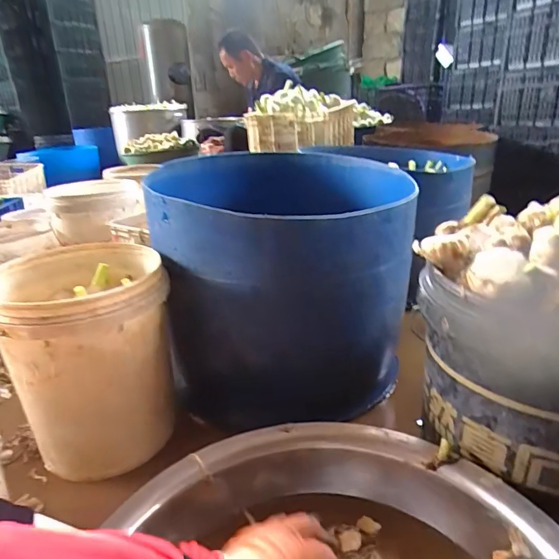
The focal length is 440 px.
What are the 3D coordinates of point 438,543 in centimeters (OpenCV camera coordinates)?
(21.6, 35.9, 59.6)

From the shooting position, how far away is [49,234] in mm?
1554

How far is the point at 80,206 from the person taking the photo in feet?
4.752

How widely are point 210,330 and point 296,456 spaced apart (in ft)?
1.090

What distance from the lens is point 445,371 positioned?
61.6cm

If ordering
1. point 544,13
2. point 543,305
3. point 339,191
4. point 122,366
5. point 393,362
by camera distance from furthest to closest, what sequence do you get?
point 544,13 > point 339,191 > point 393,362 > point 122,366 > point 543,305

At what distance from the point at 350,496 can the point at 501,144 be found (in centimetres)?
179.6

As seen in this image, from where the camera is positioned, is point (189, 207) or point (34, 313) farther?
point (189, 207)

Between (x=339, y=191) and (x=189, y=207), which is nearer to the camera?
(x=189, y=207)

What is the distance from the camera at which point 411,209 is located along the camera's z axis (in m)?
0.879

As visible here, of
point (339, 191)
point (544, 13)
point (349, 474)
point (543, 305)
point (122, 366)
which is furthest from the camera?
point (544, 13)

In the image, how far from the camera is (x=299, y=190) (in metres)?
1.339

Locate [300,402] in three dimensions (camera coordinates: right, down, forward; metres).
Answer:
(0.045, 0.262, 0.937)

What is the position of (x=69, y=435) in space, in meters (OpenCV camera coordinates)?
(-0.367, 0.273, 0.768)

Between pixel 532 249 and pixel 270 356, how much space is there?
0.536 metres

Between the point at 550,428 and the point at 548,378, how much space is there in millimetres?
84

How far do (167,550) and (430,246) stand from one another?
0.490m

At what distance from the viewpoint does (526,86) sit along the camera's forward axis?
6.637 ft

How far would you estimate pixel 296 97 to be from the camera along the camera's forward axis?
1956mm

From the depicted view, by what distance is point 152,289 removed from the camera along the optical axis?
0.784 meters

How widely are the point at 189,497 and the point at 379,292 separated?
0.495 m

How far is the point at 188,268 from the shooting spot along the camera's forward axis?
0.838 metres

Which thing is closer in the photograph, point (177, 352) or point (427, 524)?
point (427, 524)
